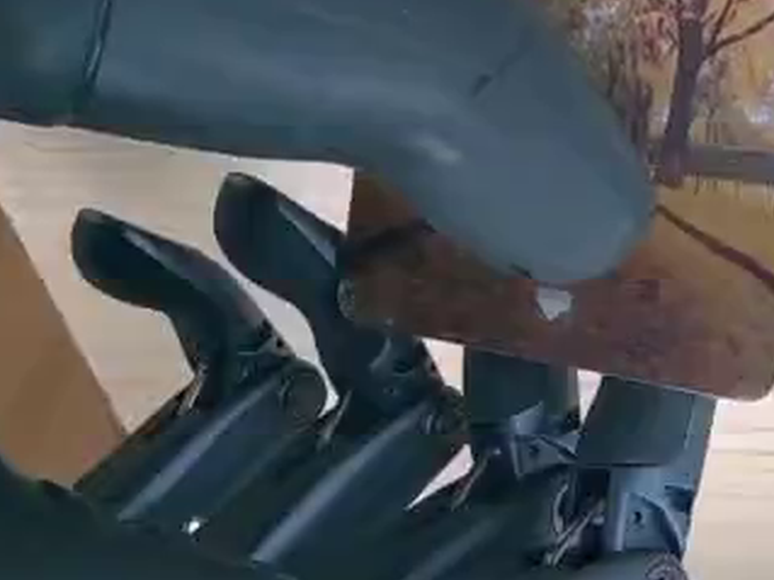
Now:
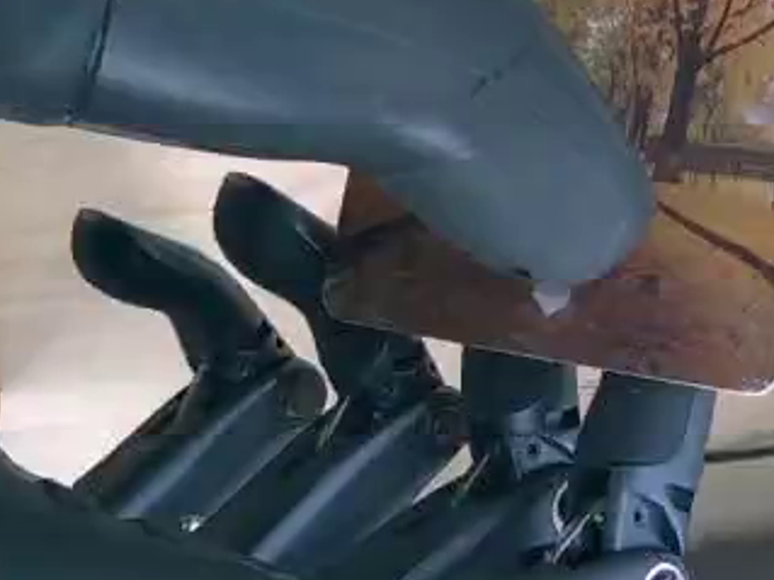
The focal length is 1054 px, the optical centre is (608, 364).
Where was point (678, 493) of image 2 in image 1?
on the gripper
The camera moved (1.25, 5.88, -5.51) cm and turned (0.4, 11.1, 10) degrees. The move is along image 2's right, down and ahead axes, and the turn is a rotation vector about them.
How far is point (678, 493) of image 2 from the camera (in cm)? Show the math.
In image 1: it moves with the camera, so can't triangulate
Depth by eye: about 13.7 cm
